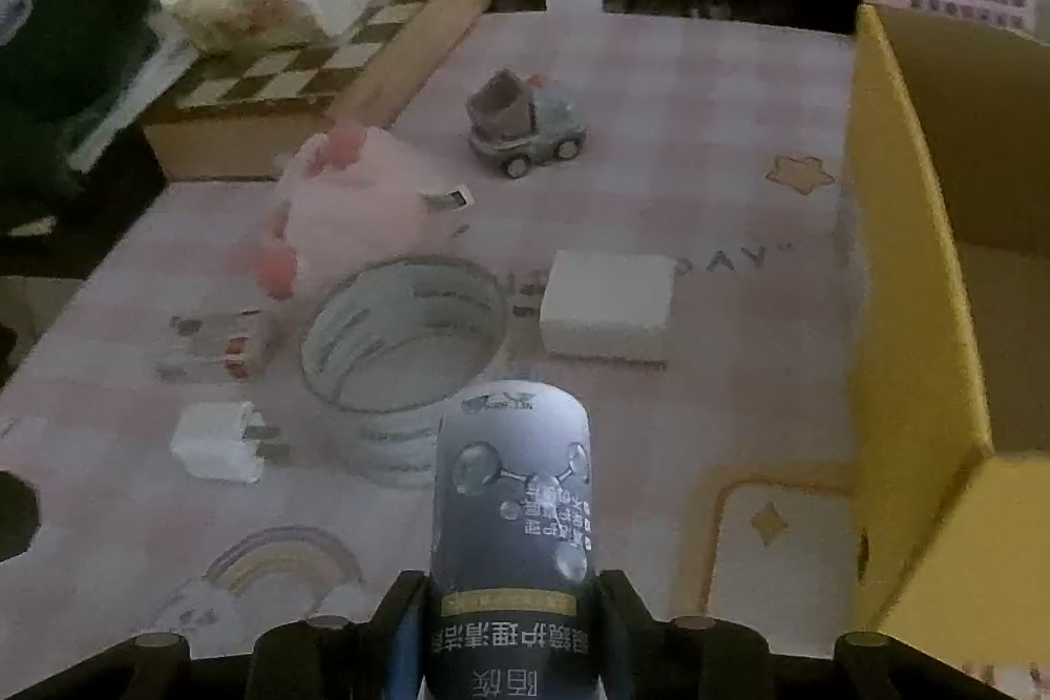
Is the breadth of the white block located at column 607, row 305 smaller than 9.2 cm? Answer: Yes.
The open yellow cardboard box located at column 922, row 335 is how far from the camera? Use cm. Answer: Approximately 18.0 cm.
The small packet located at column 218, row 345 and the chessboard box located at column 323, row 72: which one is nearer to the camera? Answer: The small packet.
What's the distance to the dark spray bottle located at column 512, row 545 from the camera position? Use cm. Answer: Approximately 12.7 cm.
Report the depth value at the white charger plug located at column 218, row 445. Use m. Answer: Approximately 0.290 m.
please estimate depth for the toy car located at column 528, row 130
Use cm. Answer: Approximately 39.0 cm.
